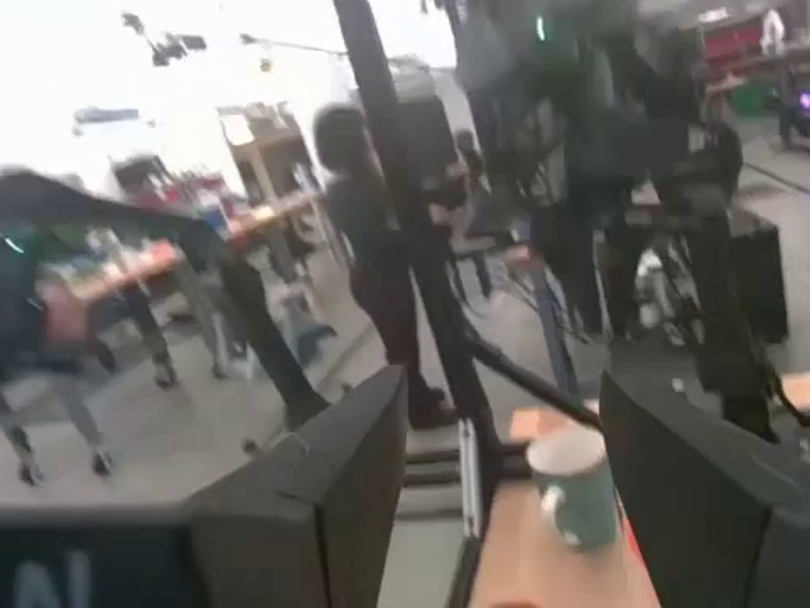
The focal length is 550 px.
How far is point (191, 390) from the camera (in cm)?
391.3
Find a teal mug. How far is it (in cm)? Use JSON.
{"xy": [566, 455], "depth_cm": 62.9}
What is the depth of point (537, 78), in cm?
34.8
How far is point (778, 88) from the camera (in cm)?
476.1
